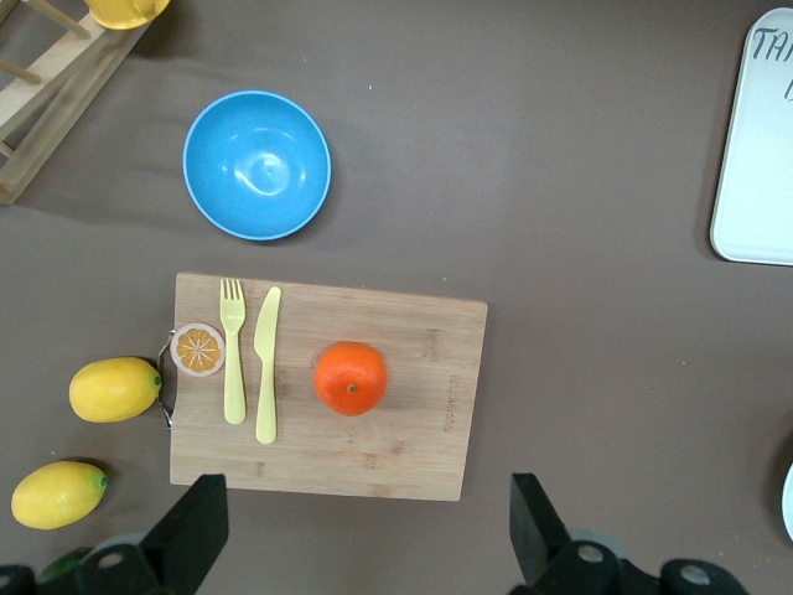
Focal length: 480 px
1. What's the approach distance from the fingertips to the yellow knife @ (268, 316), in centimeters?
It's 34.5 cm.
2. From the wrist camera view, how far is the orange @ (351, 377) from the fingertips, in centimeters?
It's 30.9 cm.
3. how far ahead along the gripper direction is the cutting board @ (403, 449)
[centimeters]
About 37.3 cm along the axis.
4. Tell me the horizontal and vertical moves to align the end effector with the yellow knife @ (268, 316). [centimeters]
Just 13.0 cm left and 1.8 cm up.
5. What direction, left or right, puts the gripper in line with the cutting board @ (403, 449)?
Right!
